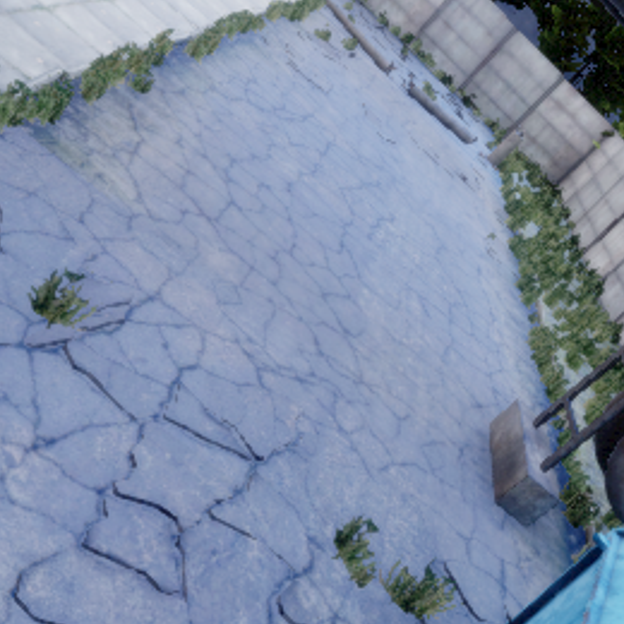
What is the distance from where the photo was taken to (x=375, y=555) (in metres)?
6.96

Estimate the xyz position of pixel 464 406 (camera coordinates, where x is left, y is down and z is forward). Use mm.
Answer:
(-2215, 1344, 10661)

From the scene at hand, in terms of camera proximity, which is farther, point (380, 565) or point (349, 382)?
point (349, 382)

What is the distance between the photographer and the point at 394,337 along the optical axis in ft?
35.2

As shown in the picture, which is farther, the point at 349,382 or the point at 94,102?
the point at 94,102

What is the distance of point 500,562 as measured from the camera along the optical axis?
329 inches

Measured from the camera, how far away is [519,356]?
45.7ft

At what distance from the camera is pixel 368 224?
13.3 meters

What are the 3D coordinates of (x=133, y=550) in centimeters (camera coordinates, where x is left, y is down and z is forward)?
(115, 160, 535)

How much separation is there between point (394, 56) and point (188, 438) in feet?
80.8

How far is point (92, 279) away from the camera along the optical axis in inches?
282

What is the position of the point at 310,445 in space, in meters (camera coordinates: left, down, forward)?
(-0.04, 1.30, 7.54)

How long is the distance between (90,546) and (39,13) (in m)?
7.71

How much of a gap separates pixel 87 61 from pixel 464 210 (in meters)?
11.0

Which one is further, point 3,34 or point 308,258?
point 308,258

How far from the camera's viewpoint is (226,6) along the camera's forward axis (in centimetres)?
1701

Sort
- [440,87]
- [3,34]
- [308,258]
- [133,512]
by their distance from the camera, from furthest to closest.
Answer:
[440,87] → [308,258] → [3,34] → [133,512]

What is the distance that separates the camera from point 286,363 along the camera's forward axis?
27.4 ft

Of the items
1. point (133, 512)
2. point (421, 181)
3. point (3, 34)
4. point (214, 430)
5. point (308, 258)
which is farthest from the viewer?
point (421, 181)

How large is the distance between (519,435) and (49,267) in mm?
6053

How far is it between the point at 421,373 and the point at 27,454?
240 inches

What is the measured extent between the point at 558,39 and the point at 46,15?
98.2 feet

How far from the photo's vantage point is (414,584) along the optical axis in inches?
275
